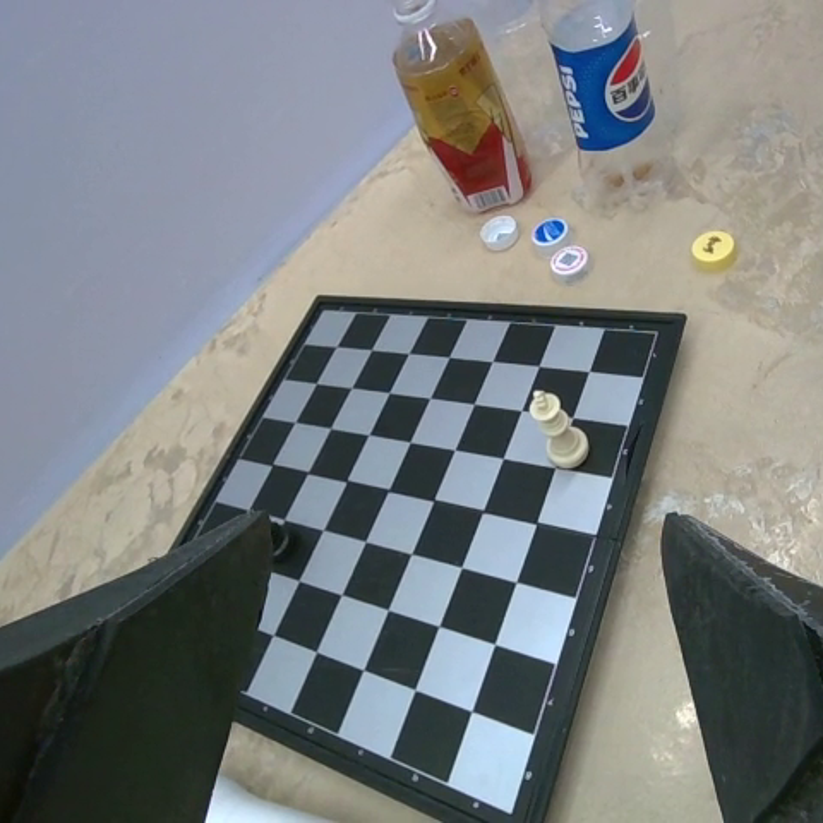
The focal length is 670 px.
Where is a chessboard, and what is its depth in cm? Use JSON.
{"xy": [446, 561], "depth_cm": 39.4}
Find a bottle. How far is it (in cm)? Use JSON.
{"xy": [446, 76], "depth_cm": 48.5}
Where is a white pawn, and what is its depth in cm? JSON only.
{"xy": [568, 446], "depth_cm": 38.7}
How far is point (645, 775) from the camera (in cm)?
31.8
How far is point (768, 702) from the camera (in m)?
0.091
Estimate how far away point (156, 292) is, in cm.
61.6
